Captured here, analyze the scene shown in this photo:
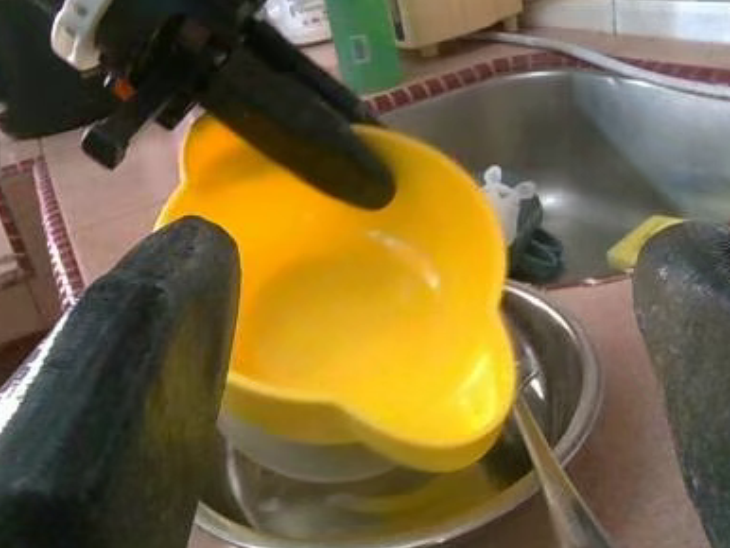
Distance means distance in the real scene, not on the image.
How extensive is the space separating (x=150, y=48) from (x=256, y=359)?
0.102 m

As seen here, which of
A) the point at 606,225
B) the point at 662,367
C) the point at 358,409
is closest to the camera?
the point at 662,367

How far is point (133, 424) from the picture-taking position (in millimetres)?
63

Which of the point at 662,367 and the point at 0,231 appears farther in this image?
the point at 0,231

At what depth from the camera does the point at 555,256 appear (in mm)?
671

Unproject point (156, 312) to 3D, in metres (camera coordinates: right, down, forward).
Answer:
(-0.020, 0.004, 0.073)

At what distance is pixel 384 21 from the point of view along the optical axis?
70.6 cm

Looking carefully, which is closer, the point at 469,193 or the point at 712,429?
the point at 712,429

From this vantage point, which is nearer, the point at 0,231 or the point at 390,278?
the point at 390,278

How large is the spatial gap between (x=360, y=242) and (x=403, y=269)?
19 mm

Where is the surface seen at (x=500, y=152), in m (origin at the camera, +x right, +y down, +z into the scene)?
(0.133, -0.121, 0.744)

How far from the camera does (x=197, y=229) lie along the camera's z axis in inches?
3.89

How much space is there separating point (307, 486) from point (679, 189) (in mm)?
489

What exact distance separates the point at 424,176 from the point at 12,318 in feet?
2.243

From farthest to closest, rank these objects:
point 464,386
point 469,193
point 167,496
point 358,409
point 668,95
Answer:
point 668,95 → point 469,193 → point 464,386 → point 358,409 → point 167,496

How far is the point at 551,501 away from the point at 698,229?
13.6 centimetres

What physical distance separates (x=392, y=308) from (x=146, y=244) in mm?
171

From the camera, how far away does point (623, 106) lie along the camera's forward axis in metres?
0.648

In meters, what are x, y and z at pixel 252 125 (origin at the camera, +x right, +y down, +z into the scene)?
(-0.037, -0.049, 0.248)

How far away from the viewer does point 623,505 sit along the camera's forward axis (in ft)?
0.729

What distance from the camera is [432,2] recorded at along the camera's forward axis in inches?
29.80

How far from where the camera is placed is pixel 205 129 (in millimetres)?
254

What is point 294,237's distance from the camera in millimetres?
271
